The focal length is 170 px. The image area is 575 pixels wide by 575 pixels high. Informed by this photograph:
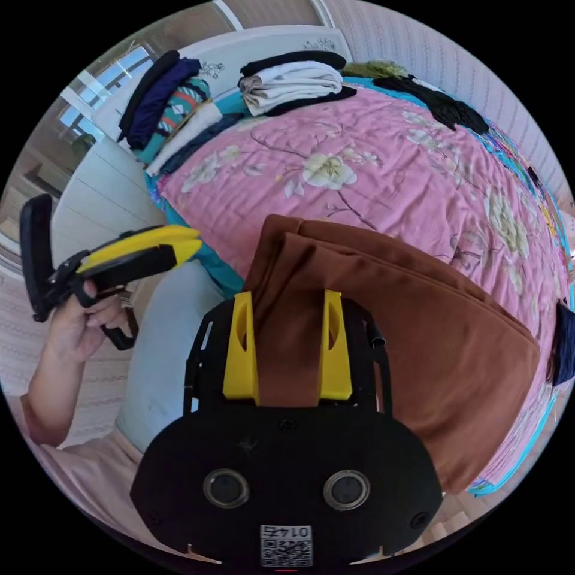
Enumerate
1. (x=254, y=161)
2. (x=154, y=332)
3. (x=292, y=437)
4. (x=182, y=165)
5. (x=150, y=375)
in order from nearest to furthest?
(x=292, y=437) < (x=150, y=375) < (x=154, y=332) < (x=254, y=161) < (x=182, y=165)

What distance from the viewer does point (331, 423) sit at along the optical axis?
4.5 cm

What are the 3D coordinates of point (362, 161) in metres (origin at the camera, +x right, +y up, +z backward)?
(0.144, 0.260, -0.250)

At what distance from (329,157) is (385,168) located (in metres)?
0.113

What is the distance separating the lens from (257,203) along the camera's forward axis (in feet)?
0.941

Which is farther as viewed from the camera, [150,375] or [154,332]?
[154,332]

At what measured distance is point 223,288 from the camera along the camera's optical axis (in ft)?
1.097

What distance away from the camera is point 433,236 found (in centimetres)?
20.2

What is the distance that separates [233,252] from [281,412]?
0.283m

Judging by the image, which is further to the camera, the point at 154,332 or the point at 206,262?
the point at 206,262

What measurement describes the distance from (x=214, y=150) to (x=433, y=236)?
1.934ft

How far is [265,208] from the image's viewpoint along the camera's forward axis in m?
0.282

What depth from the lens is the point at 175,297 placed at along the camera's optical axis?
28.8 centimetres

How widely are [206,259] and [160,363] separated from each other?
232 mm

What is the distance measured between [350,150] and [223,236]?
12.62 inches

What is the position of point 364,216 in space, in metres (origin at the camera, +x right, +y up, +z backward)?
(0.121, 0.123, -0.235)

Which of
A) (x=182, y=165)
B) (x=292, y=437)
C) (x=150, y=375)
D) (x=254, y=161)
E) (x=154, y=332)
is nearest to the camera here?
(x=292, y=437)

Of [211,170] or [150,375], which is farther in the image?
[211,170]

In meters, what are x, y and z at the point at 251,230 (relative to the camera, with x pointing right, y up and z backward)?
(-0.065, 0.111, -0.281)

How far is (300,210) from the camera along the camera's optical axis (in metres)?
0.264

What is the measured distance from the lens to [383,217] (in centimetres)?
22.6

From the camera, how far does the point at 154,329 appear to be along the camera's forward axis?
246 millimetres

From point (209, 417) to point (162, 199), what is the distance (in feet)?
2.470
